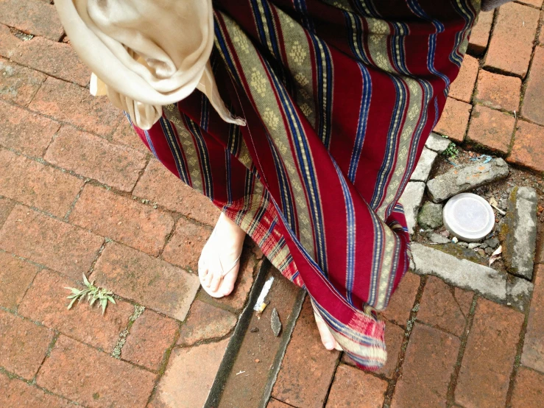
1. For a two-finger grasp, how wide is the red brick at (78, 316)?
A) 0.17 metres
B) 0.10 metres
C) 0.30 metres
B) 0.10 metres
2. For a two-finger grasp, how wide is the white plastic lid?
A) 0.11 metres
B) 0.07 metres
A) 0.11 metres
3. How long would the small plant growing in pavement at (90, 294) be if I held it up to a ruler?
A) 0.22 metres
B) 0.10 metres
B) 0.10 metres
4. How long is the red brick at (78, 316), as best you can tell?
A) 0.02 metres
B) 0.20 metres
C) 0.05 metres
D) 0.10 metres
B) 0.20 metres
5. Estimate the camera's range to the small plant growing in pavement at (90, 294).
A) 2.27 metres
B) 1.27 metres
B) 1.27 metres
